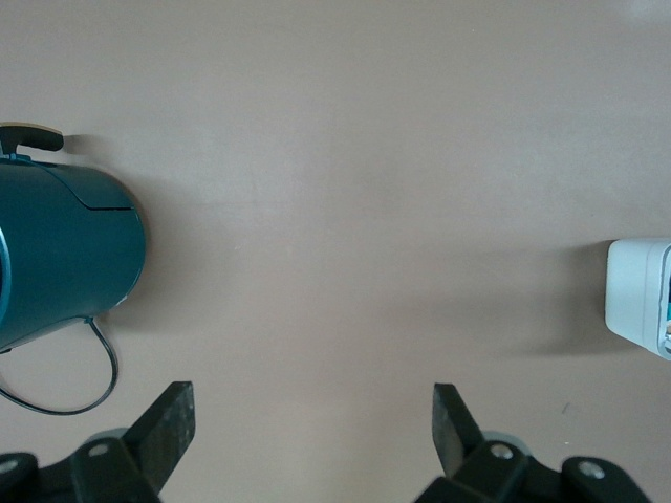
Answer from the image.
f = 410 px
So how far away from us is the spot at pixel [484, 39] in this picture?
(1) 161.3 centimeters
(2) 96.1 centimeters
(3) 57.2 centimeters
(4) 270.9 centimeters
3
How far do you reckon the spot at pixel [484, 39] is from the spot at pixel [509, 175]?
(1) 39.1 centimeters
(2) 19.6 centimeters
2
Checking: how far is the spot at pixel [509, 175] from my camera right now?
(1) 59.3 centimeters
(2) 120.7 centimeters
1
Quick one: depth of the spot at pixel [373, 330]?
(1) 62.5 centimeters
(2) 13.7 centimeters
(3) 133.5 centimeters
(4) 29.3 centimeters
1
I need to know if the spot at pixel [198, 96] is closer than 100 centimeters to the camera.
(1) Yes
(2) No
1
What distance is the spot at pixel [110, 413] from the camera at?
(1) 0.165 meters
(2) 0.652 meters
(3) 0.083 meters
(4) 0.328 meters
2
